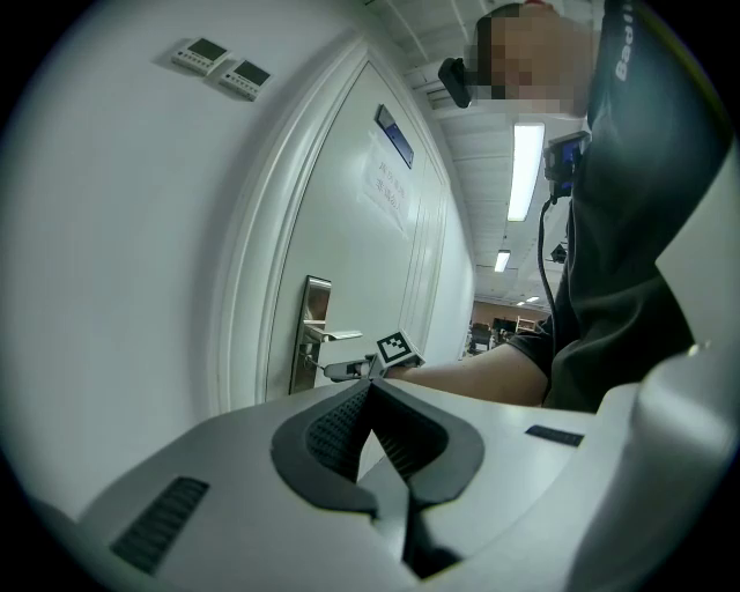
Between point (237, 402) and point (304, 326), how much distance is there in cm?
21.2

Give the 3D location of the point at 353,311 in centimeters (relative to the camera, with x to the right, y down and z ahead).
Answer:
(-5.2, 4.9, 53.0)

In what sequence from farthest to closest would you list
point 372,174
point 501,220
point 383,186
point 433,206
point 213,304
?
point 501,220
point 433,206
point 383,186
point 372,174
point 213,304

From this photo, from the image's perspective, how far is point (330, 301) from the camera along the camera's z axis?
449 millimetres

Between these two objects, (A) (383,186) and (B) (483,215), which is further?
(B) (483,215)

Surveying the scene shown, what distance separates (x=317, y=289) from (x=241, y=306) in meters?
0.176

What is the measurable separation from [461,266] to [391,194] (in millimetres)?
1889

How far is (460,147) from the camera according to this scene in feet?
3.924

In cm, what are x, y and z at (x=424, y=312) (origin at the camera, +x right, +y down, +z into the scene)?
(34.4, 10.7, 106.6)

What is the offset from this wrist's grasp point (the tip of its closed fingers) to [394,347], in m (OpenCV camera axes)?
(0.039, 0.045, 0.211)

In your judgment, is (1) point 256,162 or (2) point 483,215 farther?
(2) point 483,215

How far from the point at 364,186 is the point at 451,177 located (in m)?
1.408

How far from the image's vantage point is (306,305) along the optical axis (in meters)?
0.381

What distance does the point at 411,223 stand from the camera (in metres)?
0.760

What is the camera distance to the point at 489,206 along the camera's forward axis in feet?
6.156

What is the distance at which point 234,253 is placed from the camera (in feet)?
0.759

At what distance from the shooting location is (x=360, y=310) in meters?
0.555

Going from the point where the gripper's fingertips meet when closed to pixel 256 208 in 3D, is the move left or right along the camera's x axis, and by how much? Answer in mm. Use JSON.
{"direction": "left", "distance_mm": 198}

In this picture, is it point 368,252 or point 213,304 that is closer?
point 213,304

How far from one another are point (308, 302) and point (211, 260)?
0.694 feet

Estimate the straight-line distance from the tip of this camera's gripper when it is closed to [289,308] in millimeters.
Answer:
308

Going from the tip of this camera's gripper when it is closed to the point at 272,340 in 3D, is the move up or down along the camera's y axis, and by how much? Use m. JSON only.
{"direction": "down", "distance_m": 0.040}

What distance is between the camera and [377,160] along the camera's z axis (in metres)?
0.505

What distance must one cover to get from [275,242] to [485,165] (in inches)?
79.52

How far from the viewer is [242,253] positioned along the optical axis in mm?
240

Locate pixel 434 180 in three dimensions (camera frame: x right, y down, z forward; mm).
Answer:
(405, -729, 953)

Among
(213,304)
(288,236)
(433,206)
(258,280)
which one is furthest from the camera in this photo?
(433,206)
